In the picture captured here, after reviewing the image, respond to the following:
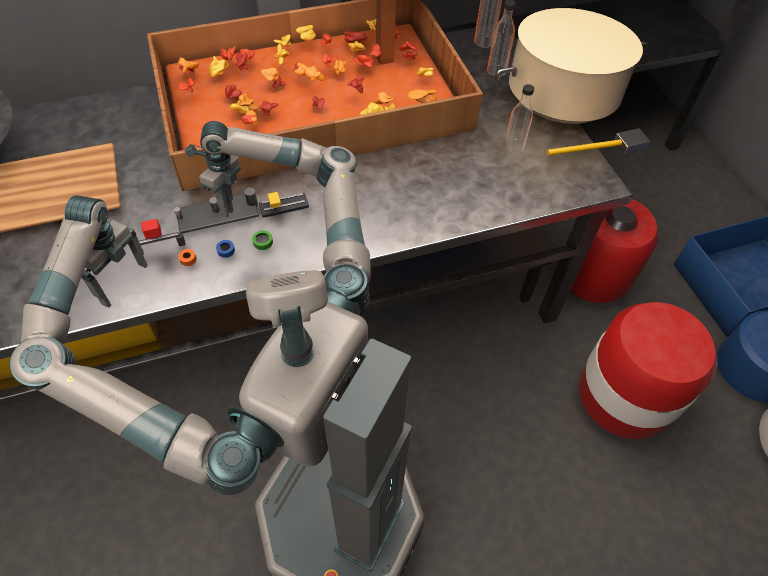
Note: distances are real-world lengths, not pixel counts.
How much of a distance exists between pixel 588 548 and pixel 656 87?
114.58 inches

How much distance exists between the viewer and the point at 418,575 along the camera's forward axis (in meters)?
2.287

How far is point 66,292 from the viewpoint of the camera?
51.09 inches

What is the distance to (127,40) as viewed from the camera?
10.146ft

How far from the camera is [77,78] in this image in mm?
3166

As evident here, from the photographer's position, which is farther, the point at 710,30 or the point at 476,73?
the point at 710,30

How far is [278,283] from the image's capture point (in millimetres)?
1178

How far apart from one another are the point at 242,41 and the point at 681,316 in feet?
6.650

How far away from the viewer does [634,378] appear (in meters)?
2.252

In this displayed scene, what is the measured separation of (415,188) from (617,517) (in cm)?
148.4

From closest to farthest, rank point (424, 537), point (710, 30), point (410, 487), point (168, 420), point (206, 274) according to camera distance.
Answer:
point (168, 420)
point (206, 274)
point (410, 487)
point (424, 537)
point (710, 30)

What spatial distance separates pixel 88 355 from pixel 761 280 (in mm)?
3066

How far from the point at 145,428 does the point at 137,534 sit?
4.525 ft

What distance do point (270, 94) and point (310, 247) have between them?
0.730 metres

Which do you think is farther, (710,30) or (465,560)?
(710,30)

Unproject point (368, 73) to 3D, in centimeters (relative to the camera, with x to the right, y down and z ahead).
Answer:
(-6.1, -84.7, 247.4)

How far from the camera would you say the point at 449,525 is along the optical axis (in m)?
2.390

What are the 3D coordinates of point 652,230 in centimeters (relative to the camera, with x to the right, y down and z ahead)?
(116.1, -24.9, 271.1)

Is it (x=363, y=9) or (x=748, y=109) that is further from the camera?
(x=748, y=109)

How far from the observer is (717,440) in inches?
102.77

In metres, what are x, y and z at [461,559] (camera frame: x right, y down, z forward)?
(0.287, 1.005, 2.322)

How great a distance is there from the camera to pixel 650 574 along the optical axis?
90.78 inches

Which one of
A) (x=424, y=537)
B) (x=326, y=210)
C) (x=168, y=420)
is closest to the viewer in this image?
(x=168, y=420)
